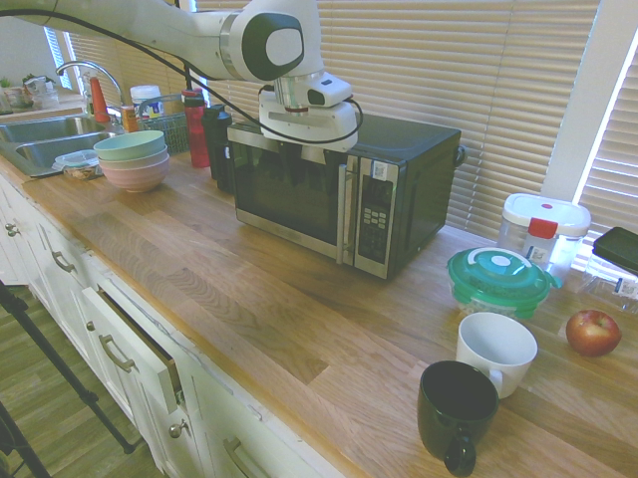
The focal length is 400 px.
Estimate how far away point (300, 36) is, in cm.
56.0
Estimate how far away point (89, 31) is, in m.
0.39
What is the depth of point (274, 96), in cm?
70.7
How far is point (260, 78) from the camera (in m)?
0.55
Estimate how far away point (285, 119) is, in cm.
70.4
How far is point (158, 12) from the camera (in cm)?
51.6
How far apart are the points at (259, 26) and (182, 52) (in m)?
0.13
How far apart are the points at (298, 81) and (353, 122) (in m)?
0.11
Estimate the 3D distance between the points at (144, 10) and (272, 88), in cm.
24.7
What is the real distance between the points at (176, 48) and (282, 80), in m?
0.16
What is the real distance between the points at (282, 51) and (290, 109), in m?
0.13
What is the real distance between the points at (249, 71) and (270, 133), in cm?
20.6
